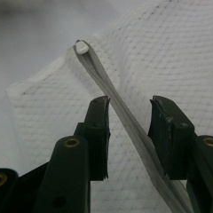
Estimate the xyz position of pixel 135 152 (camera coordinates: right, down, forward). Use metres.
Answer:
(0.021, 0.033, 0.136)

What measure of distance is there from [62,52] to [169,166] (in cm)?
16.2

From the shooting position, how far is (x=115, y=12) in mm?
206

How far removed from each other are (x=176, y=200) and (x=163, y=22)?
14.9cm

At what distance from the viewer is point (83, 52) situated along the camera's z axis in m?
0.188

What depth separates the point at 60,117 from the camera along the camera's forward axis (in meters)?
0.166

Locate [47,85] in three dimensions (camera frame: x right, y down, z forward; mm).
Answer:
(-55, -20, 185)

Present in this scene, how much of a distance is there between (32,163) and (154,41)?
0.146m

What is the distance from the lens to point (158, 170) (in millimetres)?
123

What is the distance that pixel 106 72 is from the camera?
17.2 centimetres

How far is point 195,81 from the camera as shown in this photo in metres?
0.146

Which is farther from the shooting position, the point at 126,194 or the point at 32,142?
the point at 32,142

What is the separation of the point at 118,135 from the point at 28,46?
14.6 cm

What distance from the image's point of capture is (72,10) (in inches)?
8.91

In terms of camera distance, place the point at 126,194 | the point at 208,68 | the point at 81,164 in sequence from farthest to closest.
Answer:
the point at 208,68, the point at 126,194, the point at 81,164

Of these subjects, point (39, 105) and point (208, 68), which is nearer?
point (208, 68)

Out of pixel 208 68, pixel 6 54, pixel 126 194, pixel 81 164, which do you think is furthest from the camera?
pixel 6 54

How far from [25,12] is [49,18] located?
4.1 cm

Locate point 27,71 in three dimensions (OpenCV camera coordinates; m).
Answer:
(-0.079, -0.035, 0.200)

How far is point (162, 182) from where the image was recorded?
11.7 centimetres

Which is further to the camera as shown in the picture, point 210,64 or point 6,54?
point 6,54

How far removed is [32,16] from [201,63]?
0.203m

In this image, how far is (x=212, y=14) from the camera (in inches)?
6.66
